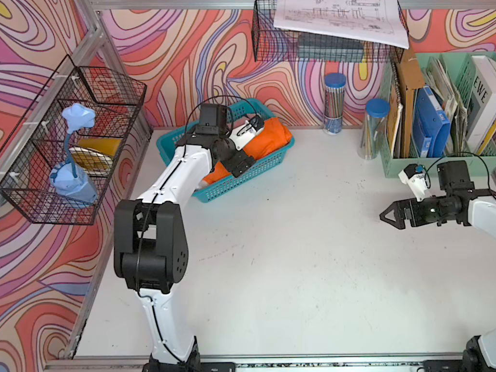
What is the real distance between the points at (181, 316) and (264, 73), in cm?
73.3
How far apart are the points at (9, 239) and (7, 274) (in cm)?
6.6
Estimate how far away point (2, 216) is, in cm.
67.0
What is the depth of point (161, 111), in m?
1.205
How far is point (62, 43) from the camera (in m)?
0.836
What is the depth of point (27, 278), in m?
0.730
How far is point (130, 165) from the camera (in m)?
1.163
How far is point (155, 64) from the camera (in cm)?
106.7
